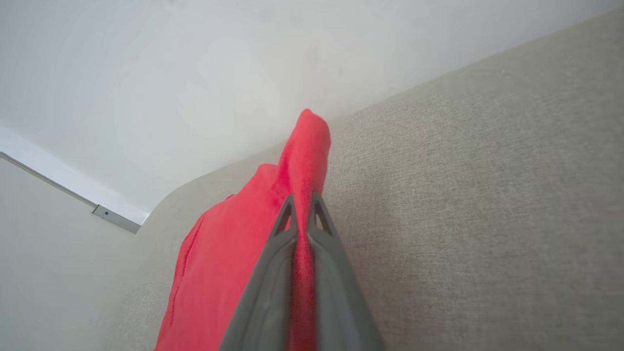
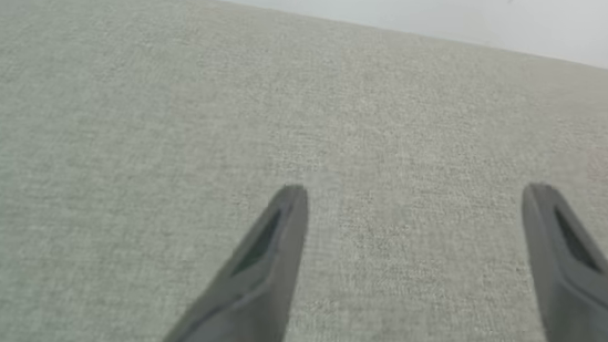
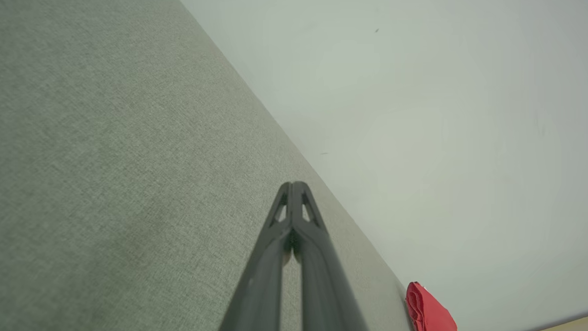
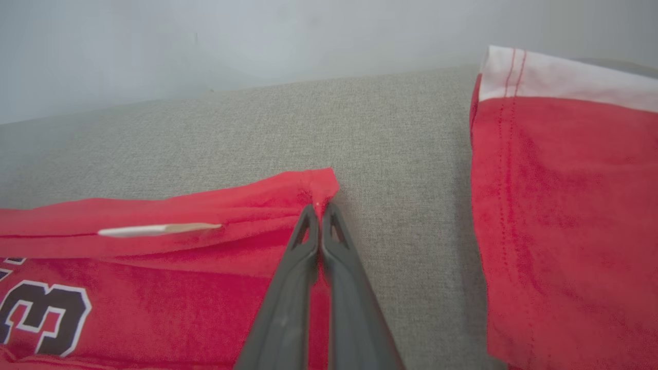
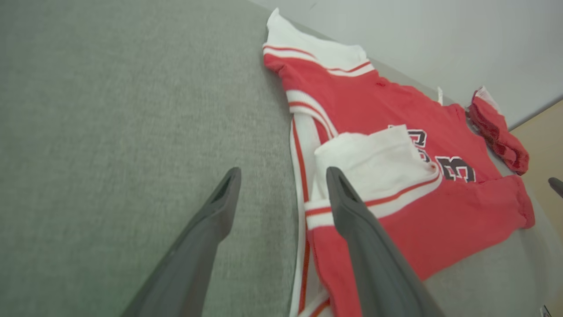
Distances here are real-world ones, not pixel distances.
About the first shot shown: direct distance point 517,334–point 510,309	10 millimetres.
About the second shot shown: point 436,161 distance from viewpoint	234 millimetres.
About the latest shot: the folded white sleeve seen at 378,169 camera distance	165 millimetres.
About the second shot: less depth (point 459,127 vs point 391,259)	Point 391,259.
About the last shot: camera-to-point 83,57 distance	122 millimetres.
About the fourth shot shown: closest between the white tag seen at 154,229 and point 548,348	Point 548,348.
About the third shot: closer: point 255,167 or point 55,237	Point 55,237.
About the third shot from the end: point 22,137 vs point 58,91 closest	Point 22,137.
